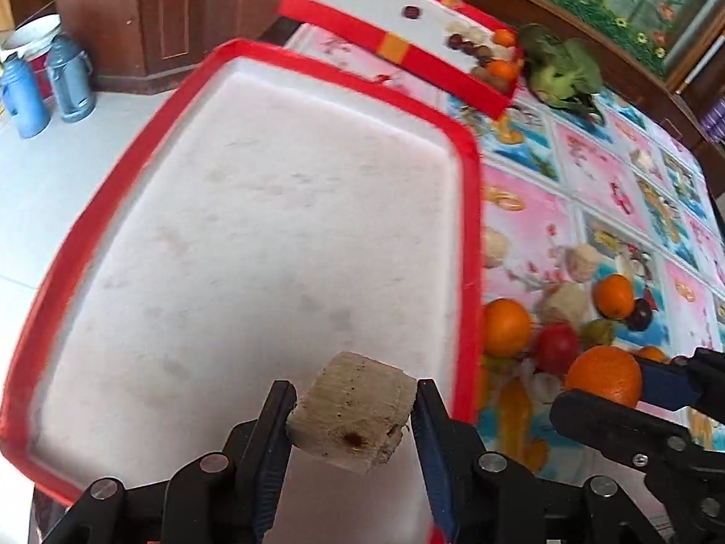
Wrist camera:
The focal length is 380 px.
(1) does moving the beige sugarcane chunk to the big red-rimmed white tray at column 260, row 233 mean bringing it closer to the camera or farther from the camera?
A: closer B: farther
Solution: B
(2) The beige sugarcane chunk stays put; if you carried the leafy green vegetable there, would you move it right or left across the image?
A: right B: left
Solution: B
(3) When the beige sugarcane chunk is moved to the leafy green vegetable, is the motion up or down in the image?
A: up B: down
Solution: A
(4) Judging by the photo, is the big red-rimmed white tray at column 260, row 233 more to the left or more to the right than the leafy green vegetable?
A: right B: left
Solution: B
